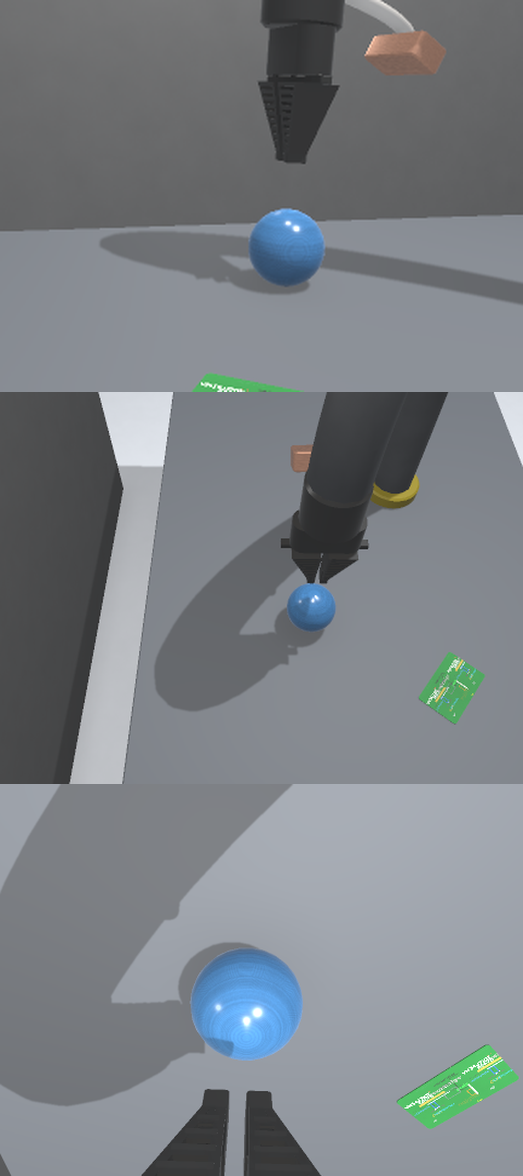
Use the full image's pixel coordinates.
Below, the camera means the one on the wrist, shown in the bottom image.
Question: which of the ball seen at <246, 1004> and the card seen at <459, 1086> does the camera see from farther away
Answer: the card

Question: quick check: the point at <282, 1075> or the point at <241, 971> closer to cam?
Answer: the point at <241, 971>

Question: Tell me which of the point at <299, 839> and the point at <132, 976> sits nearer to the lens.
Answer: the point at <299, 839>

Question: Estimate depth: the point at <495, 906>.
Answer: ~194 millimetres

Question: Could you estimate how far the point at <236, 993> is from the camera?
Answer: ~150 millimetres

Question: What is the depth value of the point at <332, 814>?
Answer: ~167 millimetres

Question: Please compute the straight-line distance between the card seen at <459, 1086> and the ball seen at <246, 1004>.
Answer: ~221 millimetres

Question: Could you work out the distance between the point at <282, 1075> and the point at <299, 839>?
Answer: ~175 millimetres

